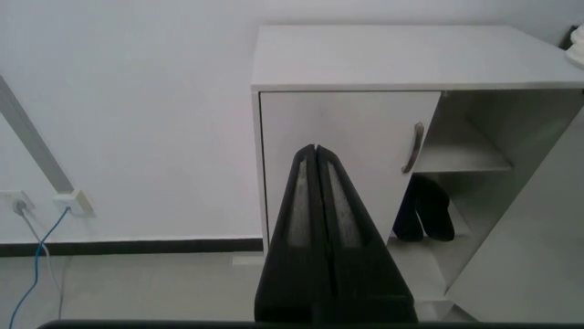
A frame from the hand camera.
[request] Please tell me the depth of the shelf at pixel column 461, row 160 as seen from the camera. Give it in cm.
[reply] 61.5 centimetres
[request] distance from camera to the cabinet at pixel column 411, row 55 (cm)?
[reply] 46.9 centimetres
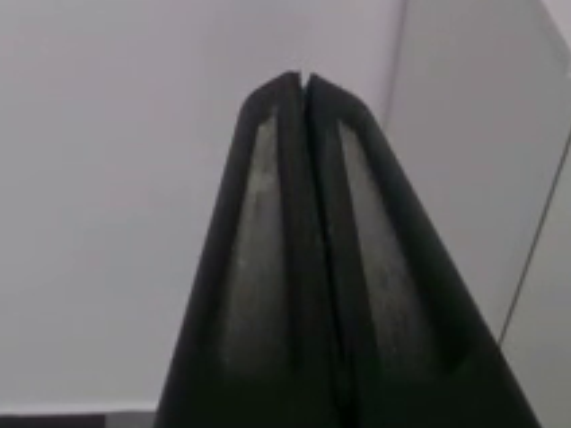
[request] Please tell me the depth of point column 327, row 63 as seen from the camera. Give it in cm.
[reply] 70.8 centimetres
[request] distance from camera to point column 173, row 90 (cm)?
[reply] 71.9 centimetres
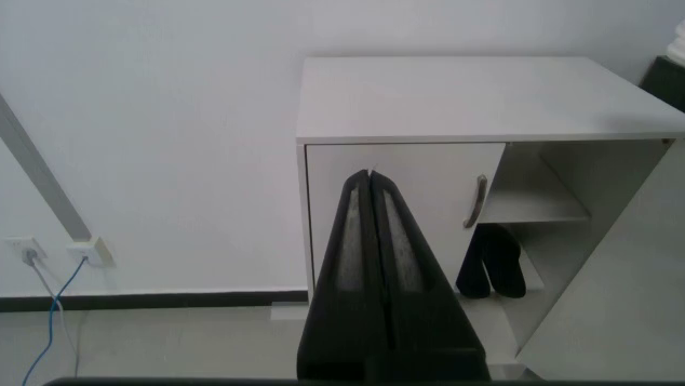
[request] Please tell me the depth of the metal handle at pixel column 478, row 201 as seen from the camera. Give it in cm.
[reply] 48.7 centimetres
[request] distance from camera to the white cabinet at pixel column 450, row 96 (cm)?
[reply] 50.3 centimetres
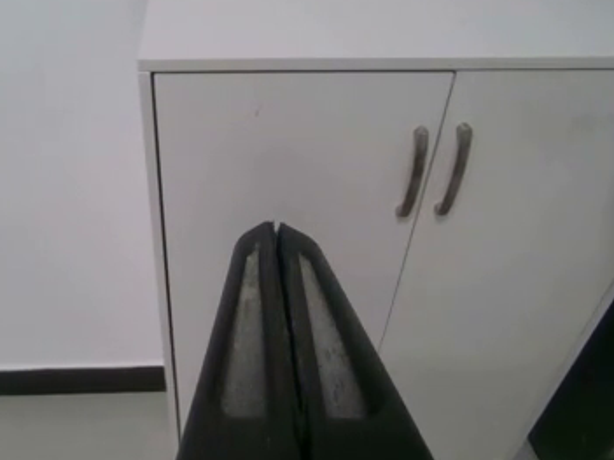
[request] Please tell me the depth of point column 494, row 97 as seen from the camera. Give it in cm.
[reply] 52.7 centimetres
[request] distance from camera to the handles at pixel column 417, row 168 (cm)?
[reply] 54.8 centimetres
